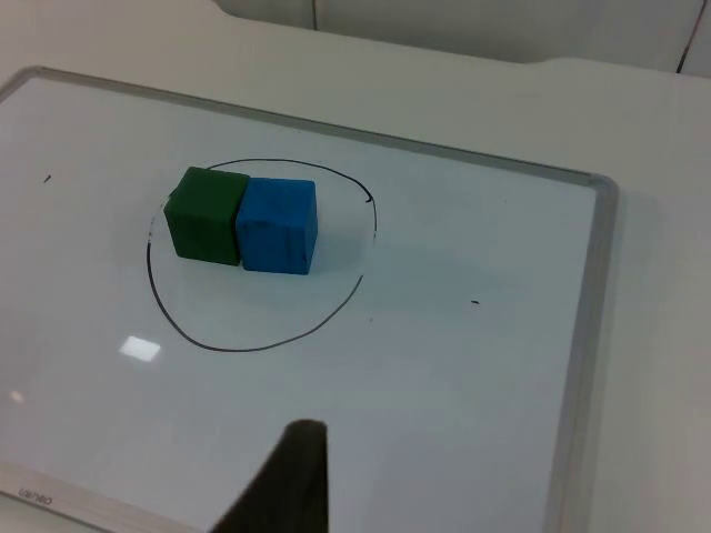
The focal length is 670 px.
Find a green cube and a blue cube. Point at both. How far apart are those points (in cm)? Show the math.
Green cube: at (201, 208), depth ~ 47.2 cm
Blue cube: at (278, 221), depth ~ 46.1 cm
Difference in the image plane ~ 5.5 cm
Depth difference = 47.2 - 46.1 = 1.1 cm
Total distance = sqrt(difference in the image plane**2 + depth difference**2) = sqrt(5.5**2 + 1.1**2) = 5.6 cm
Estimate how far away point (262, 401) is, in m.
0.427
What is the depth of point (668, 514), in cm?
37.9
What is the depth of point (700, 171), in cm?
57.8
